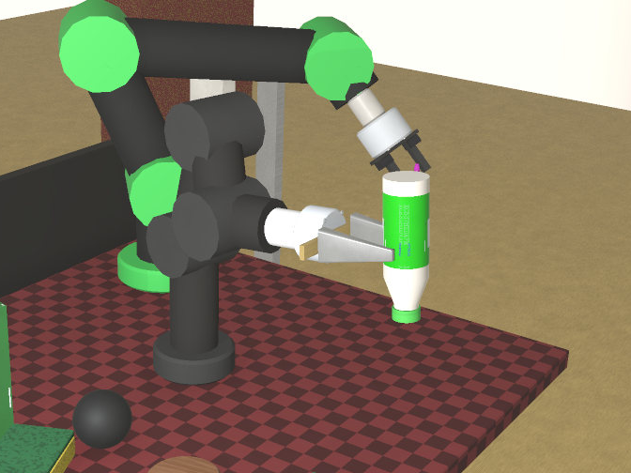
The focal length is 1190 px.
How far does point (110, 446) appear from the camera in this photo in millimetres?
1336

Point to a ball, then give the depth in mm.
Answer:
[101,419], 1316 mm

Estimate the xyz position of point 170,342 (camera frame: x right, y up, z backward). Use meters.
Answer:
(-0.185, -0.135, -1.520)

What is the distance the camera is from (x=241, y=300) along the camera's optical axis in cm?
173.6

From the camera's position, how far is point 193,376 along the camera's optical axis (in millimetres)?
1487

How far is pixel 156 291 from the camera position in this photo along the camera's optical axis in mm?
1746

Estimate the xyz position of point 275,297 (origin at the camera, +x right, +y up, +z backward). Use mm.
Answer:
(-59, -91, -1750)

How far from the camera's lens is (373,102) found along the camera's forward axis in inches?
71.43

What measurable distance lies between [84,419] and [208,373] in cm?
21.4

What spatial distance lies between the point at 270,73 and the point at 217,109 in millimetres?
409

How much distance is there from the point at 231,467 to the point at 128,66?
59.7cm

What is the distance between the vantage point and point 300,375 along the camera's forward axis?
1.530 m

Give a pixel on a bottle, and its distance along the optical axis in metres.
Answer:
(407, 240), 1.203 metres

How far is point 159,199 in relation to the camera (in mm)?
1704

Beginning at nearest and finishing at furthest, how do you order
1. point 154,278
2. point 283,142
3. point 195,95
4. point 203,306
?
point 203,306 < point 154,278 < point 195,95 < point 283,142

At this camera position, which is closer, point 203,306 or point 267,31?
point 203,306

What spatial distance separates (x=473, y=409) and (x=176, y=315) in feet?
1.276

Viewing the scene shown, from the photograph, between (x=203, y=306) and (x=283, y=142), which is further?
(x=283, y=142)

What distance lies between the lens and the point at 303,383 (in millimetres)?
1511
